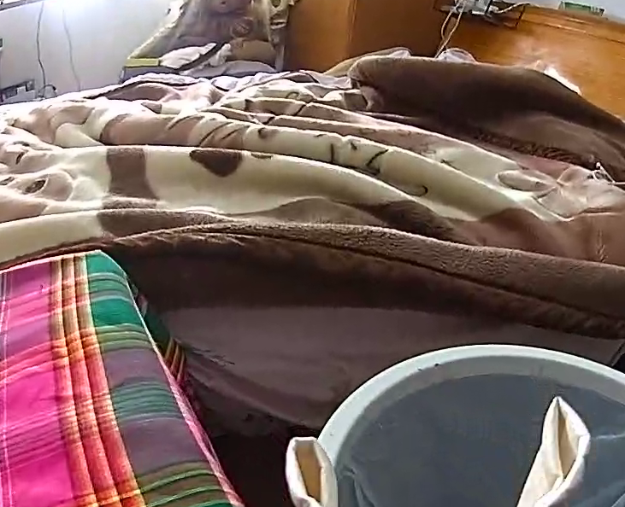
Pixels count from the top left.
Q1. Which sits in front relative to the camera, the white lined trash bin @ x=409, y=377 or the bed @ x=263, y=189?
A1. The white lined trash bin.

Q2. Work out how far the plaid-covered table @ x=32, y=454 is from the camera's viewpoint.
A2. Around 218 mm.

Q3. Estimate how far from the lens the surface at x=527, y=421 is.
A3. Around 291 mm.

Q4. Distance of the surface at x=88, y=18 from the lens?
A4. Around 2219 mm.

